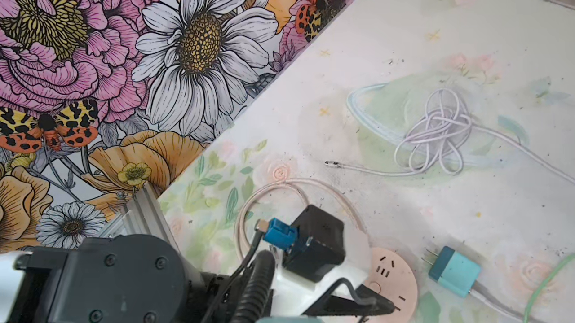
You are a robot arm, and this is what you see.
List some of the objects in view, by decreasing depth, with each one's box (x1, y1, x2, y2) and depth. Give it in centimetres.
white charging cable: [234, 178, 366, 258]; 51.9 cm
teal power adapter: [429, 246, 481, 297]; 35.7 cm

